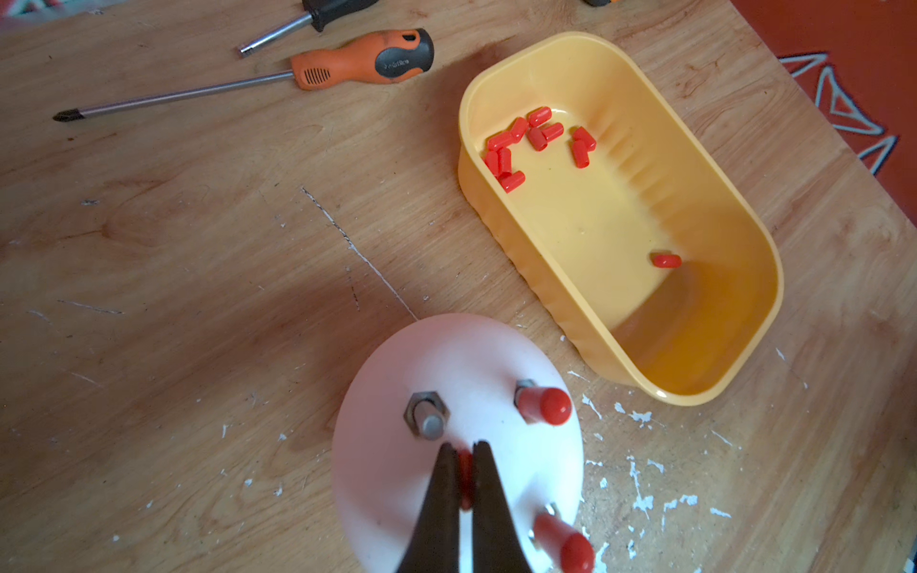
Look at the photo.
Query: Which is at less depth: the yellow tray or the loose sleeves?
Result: Between the yellow tray and the loose sleeves, the one that comes first in depth is the yellow tray.
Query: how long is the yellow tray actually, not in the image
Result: The length of the yellow tray is about 24.7 cm.
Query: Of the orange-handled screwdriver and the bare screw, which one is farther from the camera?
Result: Given the bare screw and the orange-handled screwdriver, the farther one from the lens is the orange-handled screwdriver.
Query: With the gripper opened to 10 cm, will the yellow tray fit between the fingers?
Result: no
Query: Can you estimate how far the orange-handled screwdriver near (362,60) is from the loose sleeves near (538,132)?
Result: Measured in 3D, the distance from the loose sleeves to the orange-handled screwdriver is 15.3 cm.
